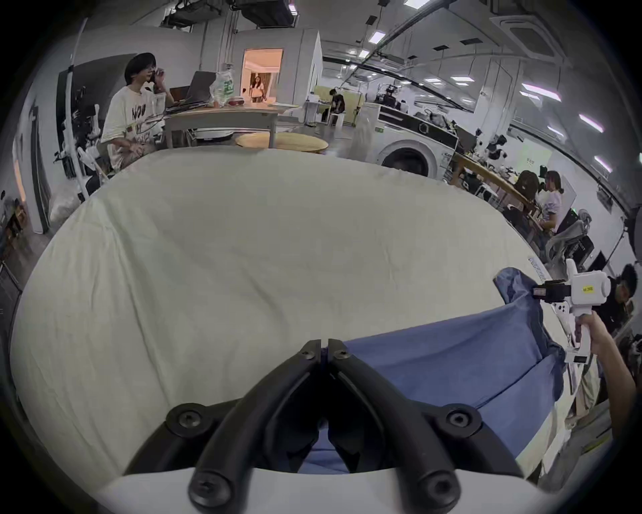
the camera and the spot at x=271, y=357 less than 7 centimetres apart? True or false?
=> false
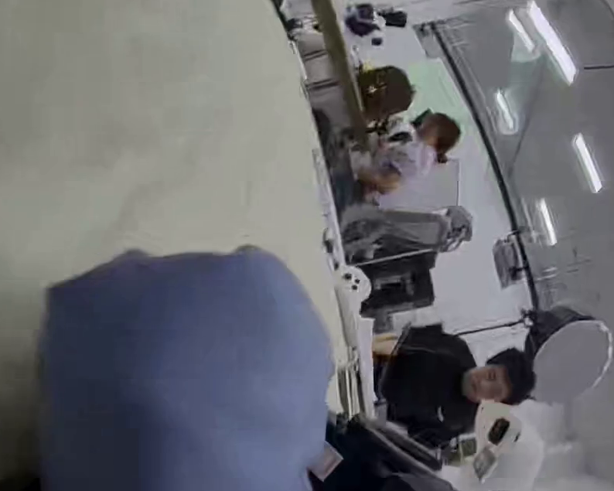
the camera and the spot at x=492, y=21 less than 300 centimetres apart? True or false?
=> false
